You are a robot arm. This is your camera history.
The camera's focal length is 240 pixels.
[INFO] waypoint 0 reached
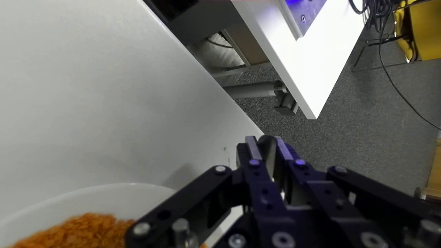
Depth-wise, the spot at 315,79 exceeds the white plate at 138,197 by 38.3 centimeters.
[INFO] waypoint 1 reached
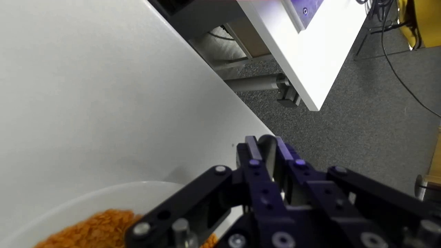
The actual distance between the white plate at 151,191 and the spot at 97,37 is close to 10.5 centimeters.
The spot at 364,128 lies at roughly 244.7 centimeters from the camera.
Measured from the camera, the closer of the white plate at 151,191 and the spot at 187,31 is the white plate at 151,191.
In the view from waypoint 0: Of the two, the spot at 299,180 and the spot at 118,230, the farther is the spot at 118,230.
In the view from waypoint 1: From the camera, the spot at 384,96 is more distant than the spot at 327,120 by 67.6 centimeters.
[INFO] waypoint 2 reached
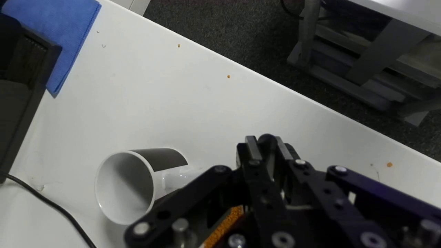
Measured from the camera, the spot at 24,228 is 46.1 centimeters away.
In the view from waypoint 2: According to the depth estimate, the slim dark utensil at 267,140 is 16.1 centimeters from the camera.
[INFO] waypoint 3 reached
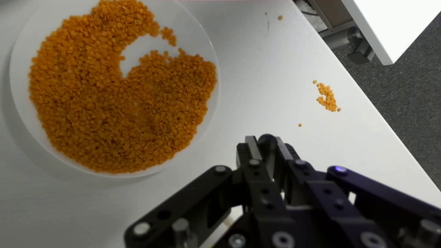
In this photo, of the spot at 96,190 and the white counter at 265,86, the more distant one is the white counter at 265,86.
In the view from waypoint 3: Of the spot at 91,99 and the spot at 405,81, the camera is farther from the spot at 405,81.
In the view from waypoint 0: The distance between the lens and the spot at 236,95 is 68.3 centimeters.
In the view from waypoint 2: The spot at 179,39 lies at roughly 38.0 centimeters from the camera.
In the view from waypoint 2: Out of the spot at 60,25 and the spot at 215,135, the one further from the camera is the spot at 60,25.
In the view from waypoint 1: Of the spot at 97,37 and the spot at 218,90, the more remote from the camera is the spot at 218,90.
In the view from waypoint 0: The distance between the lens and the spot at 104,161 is 14.3 centimeters.
